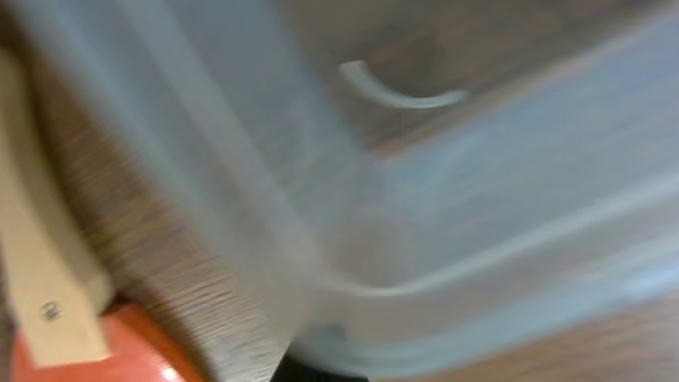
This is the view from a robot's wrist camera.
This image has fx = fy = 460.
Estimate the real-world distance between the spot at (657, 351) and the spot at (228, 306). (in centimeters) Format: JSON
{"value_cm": 16.2}
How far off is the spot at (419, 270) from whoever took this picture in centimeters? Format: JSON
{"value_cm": 17.2}
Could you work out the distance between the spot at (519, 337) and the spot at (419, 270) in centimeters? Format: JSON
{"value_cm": 4.6}
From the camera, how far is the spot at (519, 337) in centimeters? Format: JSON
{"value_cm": 17.5}
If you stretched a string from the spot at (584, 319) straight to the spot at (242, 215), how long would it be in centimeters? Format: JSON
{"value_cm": 13.2}
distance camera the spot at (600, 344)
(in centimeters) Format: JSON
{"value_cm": 17.2}
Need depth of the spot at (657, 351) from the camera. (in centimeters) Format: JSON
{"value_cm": 17.0}
